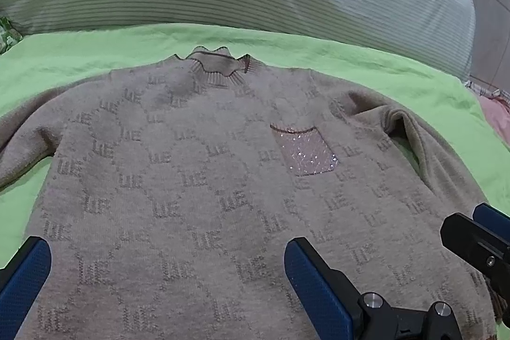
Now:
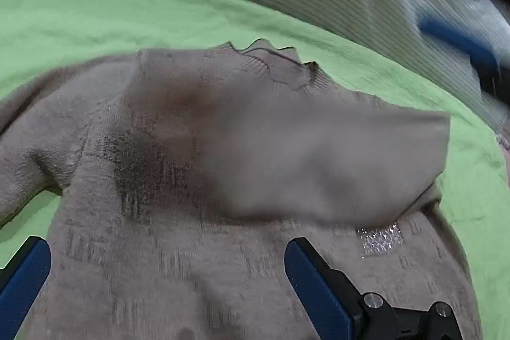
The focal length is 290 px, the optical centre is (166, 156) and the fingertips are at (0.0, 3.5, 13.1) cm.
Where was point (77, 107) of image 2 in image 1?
[66, 103]
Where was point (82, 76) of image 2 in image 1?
[69, 90]
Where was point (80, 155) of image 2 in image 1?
[69, 131]
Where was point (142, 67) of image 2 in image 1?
[111, 80]
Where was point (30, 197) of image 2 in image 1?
[38, 158]
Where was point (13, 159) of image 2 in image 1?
[26, 135]
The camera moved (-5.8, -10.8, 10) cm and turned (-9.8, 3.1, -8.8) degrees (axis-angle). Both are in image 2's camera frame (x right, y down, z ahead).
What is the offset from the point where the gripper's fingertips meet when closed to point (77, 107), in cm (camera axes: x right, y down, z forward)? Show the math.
Same point in image 1: (66, 103)
Lens distortion: small
Without the rotation = (66, 103) rotated by (9.8, -3.1, 8.8) degrees = (56, 31)
Disparity in y = 31 - 107 = -76 px
Pixels from centre = 31 - 156 = -125 px
Depth = (focal length * move down - pixels from centre * move ahead) / disparity = (290 * (-10.8) - (-125) * 10) / (-76) = (-3132 - (-1250)) / (-76) = -1882 / (-76) = 24.8 cm
Right of the camera: about -7.9 cm
Down from the camera: about -4.4 cm
From the fingertips = (right, down, depth) - fingertips = (-7.9, -4.4, 24.8) - (0.0, 3.5, 13.1) = (-7.9, -7.9, 11.7) cm
If I closed now, would that point be between the fingertips? no
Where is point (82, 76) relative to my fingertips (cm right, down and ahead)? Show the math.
Same point in image 1: (69, 90)
Lens distortion: small
Without the rotation = (69, 90) rotated by (9.8, -3.1, 8.8) degrees = (61, 16)
Disparity in y = 16 - 76 = -60 px
Pixels from centre = 16 - 156 = -140 px
Depth = (focal length * move down - pixels from centre * move ahead) / disparity = (290 * (-10.8) - (-140) * 10) / (-60) = (-3132 - (-1400)) / (-60) = -1732 / (-60) = 28.9 cm
Right of the camera: about -8.9 cm
Down from the camera: about -8.5 cm
From the fingertips = (right, down, depth) - fingertips = (-8.9, -8.5, 28.9) - (0.0, 3.5, 13.1) = (-8.9, -12.0, 15.8) cm
If I closed now, would that point be between the fingertips? no
